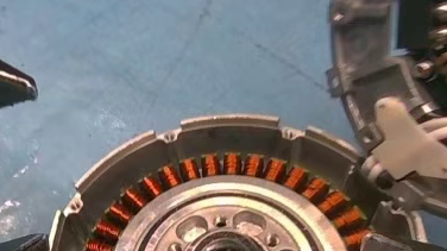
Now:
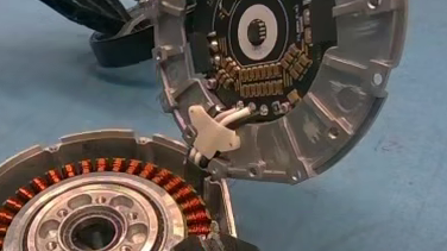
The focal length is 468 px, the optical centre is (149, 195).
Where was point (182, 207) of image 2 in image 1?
[347, 242]
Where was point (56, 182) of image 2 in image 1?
[173, 186]
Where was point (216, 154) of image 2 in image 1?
[411, 175]
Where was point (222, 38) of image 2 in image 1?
out of view
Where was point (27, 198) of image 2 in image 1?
[137, 206]
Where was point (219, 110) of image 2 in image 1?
[429, 112]
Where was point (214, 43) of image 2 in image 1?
[446, 7]
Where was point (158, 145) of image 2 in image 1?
[313, 143]
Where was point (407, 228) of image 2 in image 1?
out of view
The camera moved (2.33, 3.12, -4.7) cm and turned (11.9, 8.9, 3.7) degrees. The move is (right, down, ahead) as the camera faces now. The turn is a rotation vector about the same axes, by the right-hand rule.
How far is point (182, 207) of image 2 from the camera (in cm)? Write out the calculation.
Match in image 1: (347, 242)
Lens distortion: small
Corrected for the turn = (347, 242) rotated by (-11.9, -8.9, -3.7) degrees = (277, 328)
Shift in y = 328 − 207 = 121 px
Pixels from centre = 328 − 195 = 133 px
Depth = (focal length × move down − pixels from centre × move ahead) ÷ shift = (468 × 3.12 − 133 × (-4.7)) ÷ 121 = (1460.16 − (-625.1)) ÷ 121 = 2085.26 ÷ 121 = 17.2 cm
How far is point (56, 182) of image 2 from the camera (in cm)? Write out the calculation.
Match in image 1: (173, 186)
Lens distortion: small
Corrected for the turn = (173, 186) rotated by (-11.9, -8.9, -3.7) degrees = (102, 285)
Shift in y = 285 − 182 = 103 px
Pixels from centre = 285 − 195 = 90 px
Depth = (focal length × move down − pixels from centre × move ahead) ÷ shift = (468 × 3.12 − 90 × (-4.7)) ÷ 103 = (1460.16 − (-423)) ÷ 103 = 1883.16 ÷ 103 = 18.3 cm
